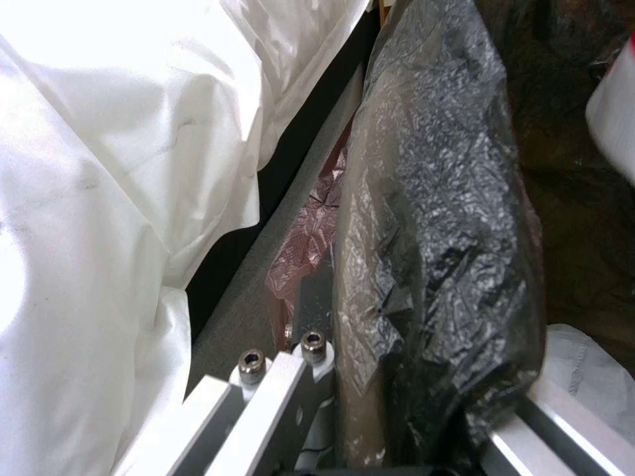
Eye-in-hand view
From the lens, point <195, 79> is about 0.295 metres away.
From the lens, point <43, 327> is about 0.202 metres away.
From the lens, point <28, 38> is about 0.238 metres away.
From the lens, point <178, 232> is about 0.310 metres away.
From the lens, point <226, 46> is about 0.325 metres away.
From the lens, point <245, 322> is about 0.552 metres away.
